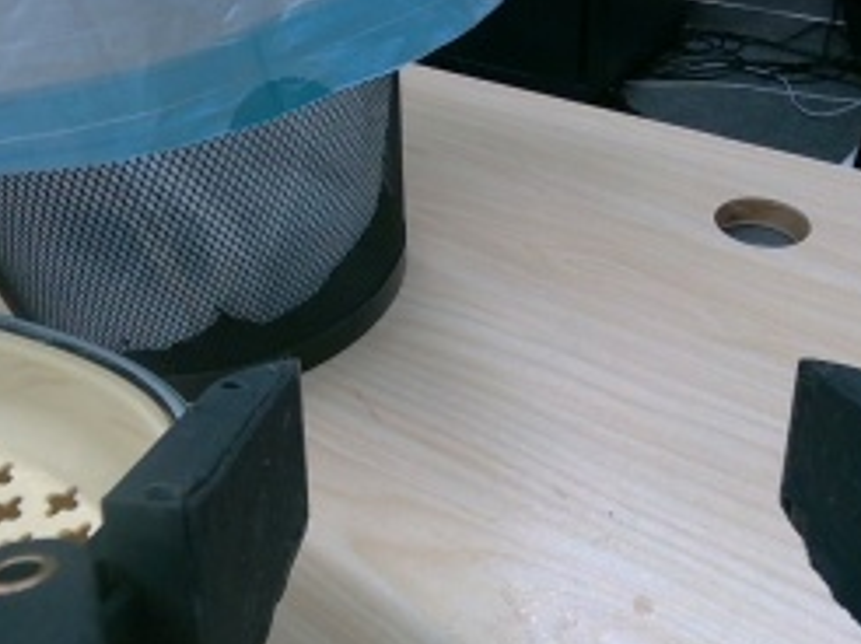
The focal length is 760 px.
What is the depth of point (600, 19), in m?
1.660
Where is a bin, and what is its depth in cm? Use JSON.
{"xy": [211, 243], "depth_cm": 29.5}
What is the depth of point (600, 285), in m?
0.372
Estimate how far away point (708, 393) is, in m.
0.313
